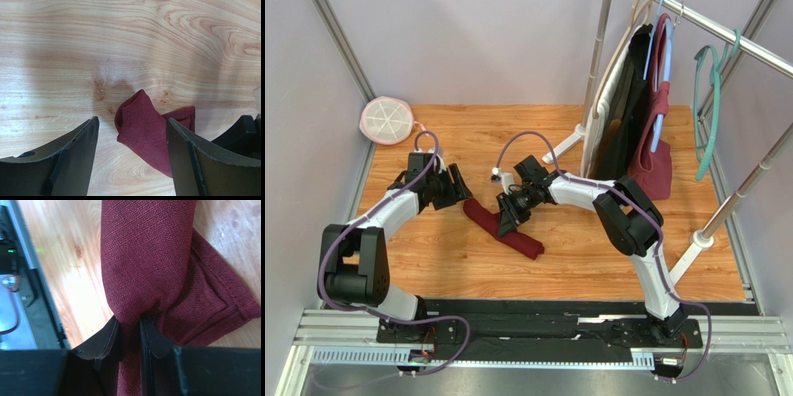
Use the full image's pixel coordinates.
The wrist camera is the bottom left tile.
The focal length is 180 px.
(1) Operator check: the napkin at 145,253 left or right of TCP?
Solution: right
(2) tcp to the napkin at 145,253 along the approach axis, how far
Use cm.
Solution: 0.9 centimetres
